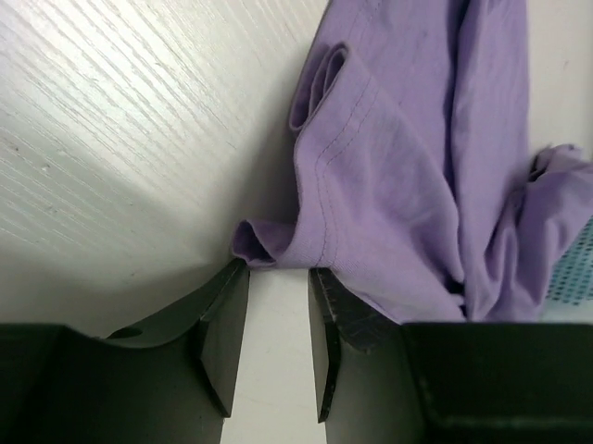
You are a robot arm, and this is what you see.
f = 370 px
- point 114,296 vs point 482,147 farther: point 482,147
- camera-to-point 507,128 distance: 30.7 centimeters
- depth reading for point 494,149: 29.9 centimeters
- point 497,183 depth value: 32.9 centimeters
